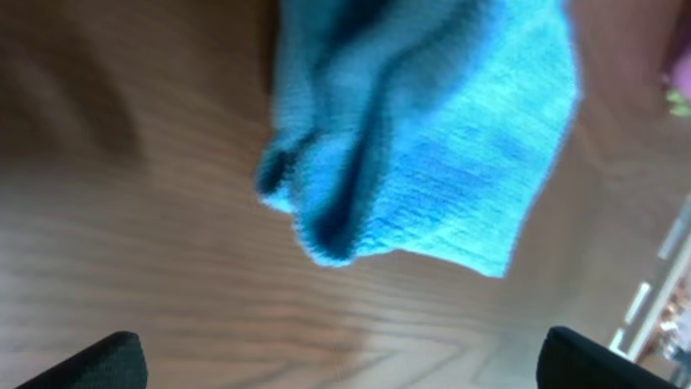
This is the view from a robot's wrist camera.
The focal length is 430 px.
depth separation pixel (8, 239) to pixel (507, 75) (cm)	5.3
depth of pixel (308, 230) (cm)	14.2
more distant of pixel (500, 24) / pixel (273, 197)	pixel (273, 197)
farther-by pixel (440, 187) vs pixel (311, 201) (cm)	2.9
